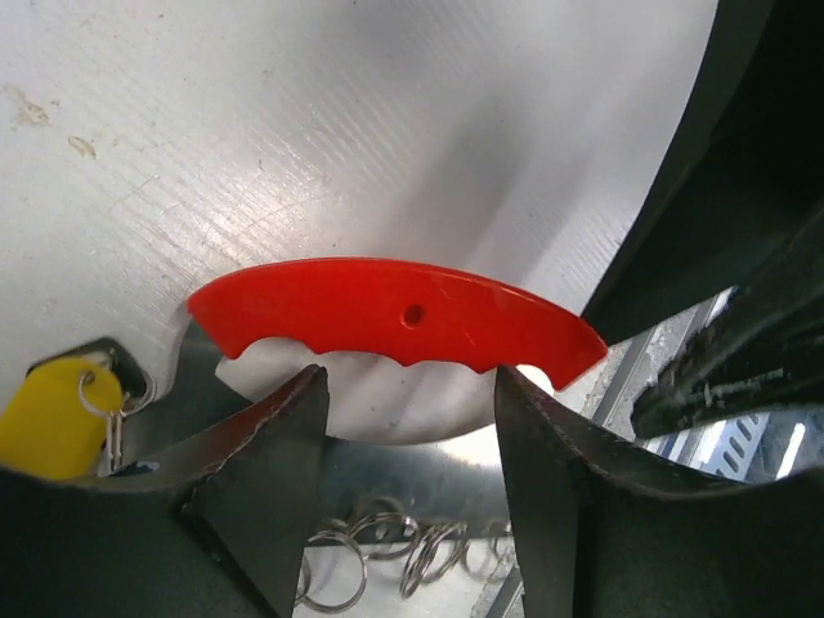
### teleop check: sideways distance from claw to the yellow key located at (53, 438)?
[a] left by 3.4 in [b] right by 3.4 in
a

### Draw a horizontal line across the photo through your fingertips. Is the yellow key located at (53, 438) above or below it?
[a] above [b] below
b

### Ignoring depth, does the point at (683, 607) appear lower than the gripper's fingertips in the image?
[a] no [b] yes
b

